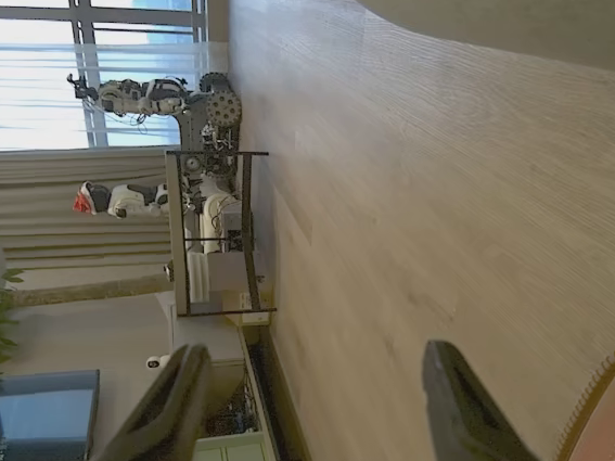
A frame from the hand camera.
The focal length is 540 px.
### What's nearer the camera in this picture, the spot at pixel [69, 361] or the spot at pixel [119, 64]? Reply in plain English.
Should be the spot at pixel [69, 361].

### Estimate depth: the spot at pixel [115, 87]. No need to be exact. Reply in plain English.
Close to 3.4 m.

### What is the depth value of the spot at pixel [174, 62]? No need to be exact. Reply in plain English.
Roughly 3.7 m.

